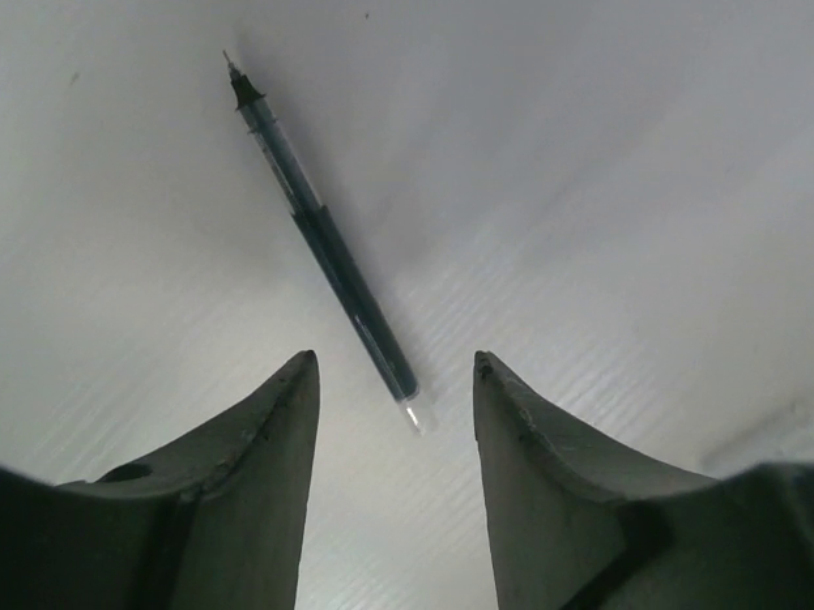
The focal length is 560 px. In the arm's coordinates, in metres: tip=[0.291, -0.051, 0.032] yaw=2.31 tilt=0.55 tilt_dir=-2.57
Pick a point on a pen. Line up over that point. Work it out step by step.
Pen: at (311, 217)
Spot straight below the gripper: (388, 332)
Gap right in the picture ≈ -0.021 m
Gap up in the picture ≈ 0.037 m
Picture right, in the arm's axes = (cos(yaw), sin(yaw)) = (cos(2.31), sin(2.31)) = (-0.674, 0.739)
Picture up, in the arm's axes = (-sin(yaw), cos(yaw)) = (-0.739, -0.674)
Move = gap right × picture right + gap up × picture up = -0.021 × (-0.674, 0.739) + 0.037 × (-0.739, -0.674) = (-0.013, -0.040) m
Target = tip + move = (0.291, -0.051) + (-0.013, -0.040) = (0.278, -0.091) m
Distance to move = √((-0.013)² + (-0.040)²) = 0.042 m
Lined up before moving (within 0.02 m)? 0.042 ≥ 0.02, so no
